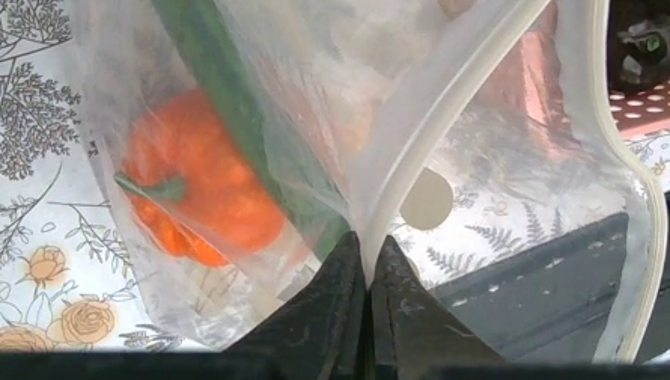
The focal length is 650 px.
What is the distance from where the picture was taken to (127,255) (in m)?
0.359

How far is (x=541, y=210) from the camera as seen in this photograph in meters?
0.428

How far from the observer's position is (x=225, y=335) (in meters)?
0.376

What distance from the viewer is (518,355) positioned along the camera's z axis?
0.456 m

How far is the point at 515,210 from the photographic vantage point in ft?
1.384

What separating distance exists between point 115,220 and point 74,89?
0.071m

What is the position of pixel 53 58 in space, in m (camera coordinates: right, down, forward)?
(-0.136, -0.064, 0.320)

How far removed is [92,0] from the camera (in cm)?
31.3

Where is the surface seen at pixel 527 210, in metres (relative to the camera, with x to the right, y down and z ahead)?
(0.129, 0.013, 0.425)

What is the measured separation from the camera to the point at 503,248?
429mm

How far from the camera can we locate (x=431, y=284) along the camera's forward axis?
0.420 meters

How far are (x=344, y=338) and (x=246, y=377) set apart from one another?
54 mm

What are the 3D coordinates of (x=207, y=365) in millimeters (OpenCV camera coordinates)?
(-7, 9, 35)

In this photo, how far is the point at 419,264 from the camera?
1.357ft
